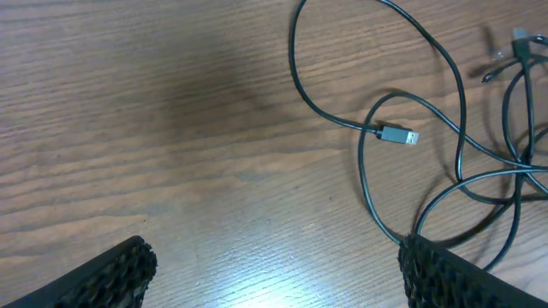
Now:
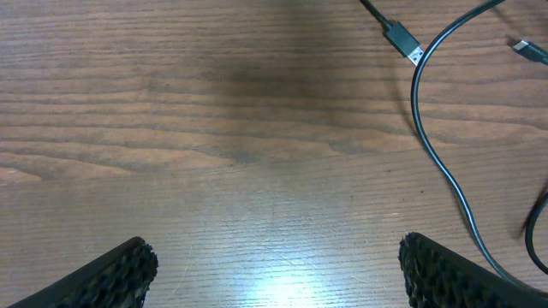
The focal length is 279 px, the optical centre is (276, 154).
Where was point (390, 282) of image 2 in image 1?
[323, 289]
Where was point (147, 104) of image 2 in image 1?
[40, 181]
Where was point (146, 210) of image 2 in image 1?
hidden
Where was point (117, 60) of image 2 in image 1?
out of view
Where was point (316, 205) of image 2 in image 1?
[237, 237]
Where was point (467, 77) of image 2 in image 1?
[345, 88]
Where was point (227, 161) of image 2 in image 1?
[139, 217]
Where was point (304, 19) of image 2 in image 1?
[187, 65]
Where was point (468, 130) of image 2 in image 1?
[356, 134]
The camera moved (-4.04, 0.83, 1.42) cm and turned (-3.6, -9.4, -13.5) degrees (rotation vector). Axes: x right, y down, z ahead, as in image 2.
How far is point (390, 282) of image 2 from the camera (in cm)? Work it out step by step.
Match in image 1: (323, 289)
Lens distortion: small
With the camera's turn undone = (323, 289) rotated by (3.6, 9.4, 13.5) degrees = (338, 285)
Shift in x = 338 - 390 = -52 px
Pixels from centre = 338 - 276 = 62 px
Depth = (focal length * move right - pixels from centre * move ahead) / shift = (279 * (-4.04) - 62 * 1.42) / (-52) = (-1127.16 - 88.04) / (-52) = -1215.2 / (-52) = 23.4 cm
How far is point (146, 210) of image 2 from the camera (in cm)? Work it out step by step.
Match in image 1: hidden, so can't triangulate
Depth: about 22.7 cm
